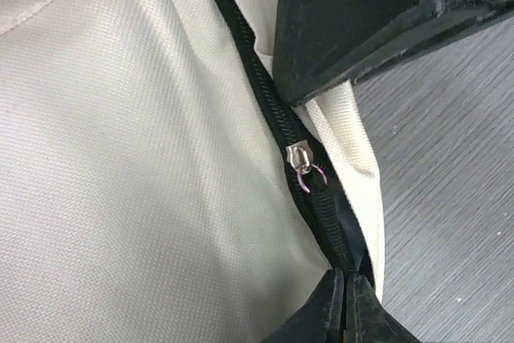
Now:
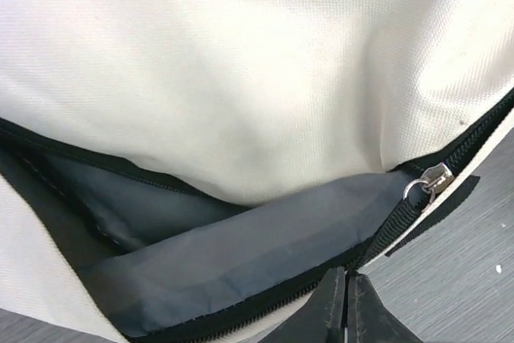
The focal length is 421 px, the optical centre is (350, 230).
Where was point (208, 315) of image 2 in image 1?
out of view
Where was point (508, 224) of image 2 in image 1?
[465, 297]
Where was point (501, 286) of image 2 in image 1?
out of view
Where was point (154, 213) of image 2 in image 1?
out of view
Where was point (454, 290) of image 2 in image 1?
out of view
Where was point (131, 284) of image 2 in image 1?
out of view
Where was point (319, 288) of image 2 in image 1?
on the gripper
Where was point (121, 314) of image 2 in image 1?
out of view
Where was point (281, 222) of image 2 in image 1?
out of view
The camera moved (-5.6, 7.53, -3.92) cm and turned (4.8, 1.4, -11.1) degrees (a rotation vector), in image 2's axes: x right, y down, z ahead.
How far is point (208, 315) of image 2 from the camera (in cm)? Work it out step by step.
In image 1: out of view, so can't triangulate
Depth by eye ≈ 17.4 cm
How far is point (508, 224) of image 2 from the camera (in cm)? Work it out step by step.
In image 1: (465, 297)
Lens distortion: small
Corrected for the turn = (465, 297) rotated by (-4.8, -1.4, 11.1) degrees = (438, 353)
Disparity in y = 353 − 224 = 129 px
Pixels from centre = 353 − 230 = 123 px
Depth = (focal length × move down − pixels from centre × move ahead) ÷ disparity = (421 × 7.53 − 123 × (-3.92)) ÷ 129 = (3170.13 − (-482.16)) ÷ 129 = 3652.29 ÷ 129 = 28.3 cm
